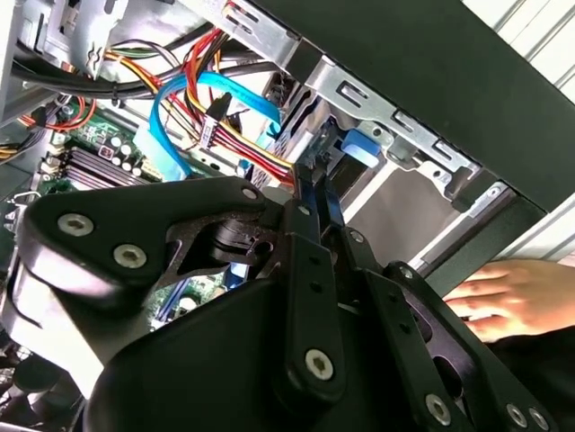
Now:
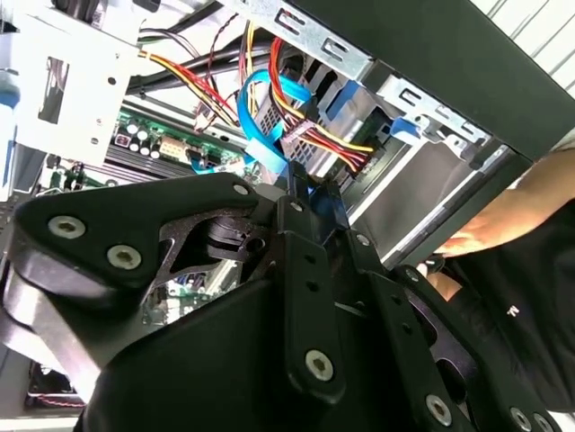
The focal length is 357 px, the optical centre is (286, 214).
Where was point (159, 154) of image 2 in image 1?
[141, 171]
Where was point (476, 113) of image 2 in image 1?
[447, 126]
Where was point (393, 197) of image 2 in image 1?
[381, 249]
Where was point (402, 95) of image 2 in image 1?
[340, 90]
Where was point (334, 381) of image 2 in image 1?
on the gripper
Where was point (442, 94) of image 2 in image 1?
[394, 93]
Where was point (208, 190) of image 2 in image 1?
on the gripper
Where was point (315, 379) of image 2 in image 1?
on the gripper
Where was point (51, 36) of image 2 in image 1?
out of view
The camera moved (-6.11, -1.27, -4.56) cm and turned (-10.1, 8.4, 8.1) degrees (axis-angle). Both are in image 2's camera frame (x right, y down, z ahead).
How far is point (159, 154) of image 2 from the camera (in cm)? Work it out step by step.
Match in image 1: (141, 171)
Lens distortion: small
With the camera's turn undone = (141, 171) rotated by (10.1, -8.4, -8.1) degrees = (59, 127)
Shift in x = 59 - 159 = -100 px
Pixels from centre = 59 - 286 = -227 px
Depth = (focal length * move right - pixels from centre * move ahead) / shift = (357 * (-6.11) - (-227) * (-4.56)) / (-100) = (-2181.27 - 1035.12) / (-100) = -3216.39 / (-100) = 32.2 cm
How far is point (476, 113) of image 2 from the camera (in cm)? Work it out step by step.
Match in image 1: (447, 126)
Lens distortion: small
With the camera's turn undone = (447, 126) rotated by (10.1, -8.4, -8.1) degrees = (377, 43)
Shift in x = 377 - 476 = -99 px
Pixels from centre = 377 - 286 = 91 px
Depth = (focal length * move right - pixels from centre * move ahead) / shift = (357 * (-6.11) - 91 * (-4.56)) / (-99) = (-2181.27 - (-414.96)) / (-99) = -1766.31 / (-99) = 17.8 cm
